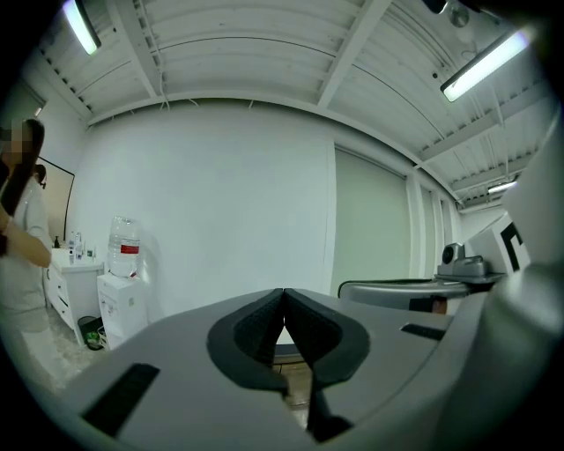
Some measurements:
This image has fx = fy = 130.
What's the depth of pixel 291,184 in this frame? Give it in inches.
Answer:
44.3
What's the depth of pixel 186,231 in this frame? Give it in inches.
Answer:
36.0
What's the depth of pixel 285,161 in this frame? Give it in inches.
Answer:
45.3
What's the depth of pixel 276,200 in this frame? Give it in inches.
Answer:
42.5
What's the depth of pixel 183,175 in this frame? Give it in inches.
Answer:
38.0
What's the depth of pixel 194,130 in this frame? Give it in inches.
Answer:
40.8
